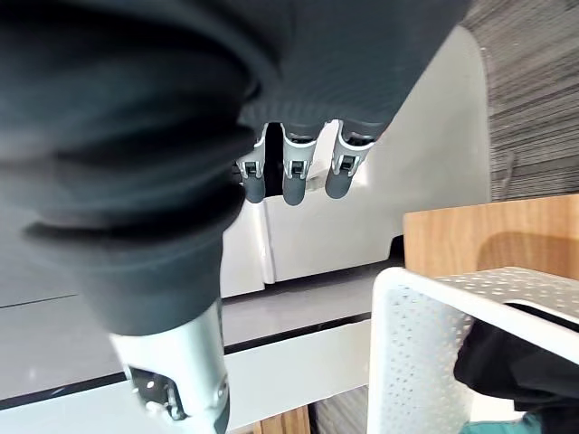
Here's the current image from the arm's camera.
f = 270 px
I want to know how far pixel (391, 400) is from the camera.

roughly 28.8 cm

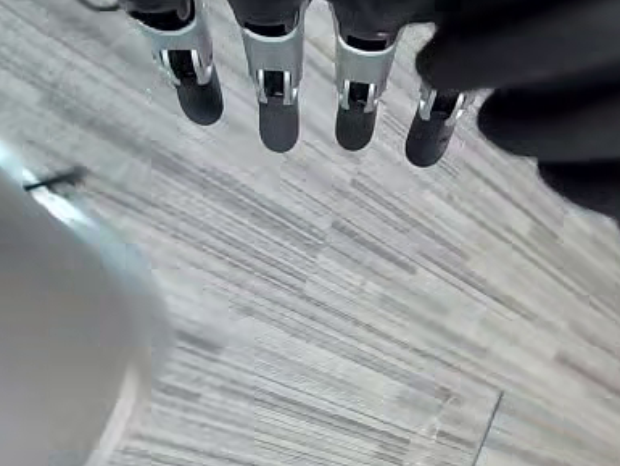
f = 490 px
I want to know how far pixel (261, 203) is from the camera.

roughly 68.3 cm

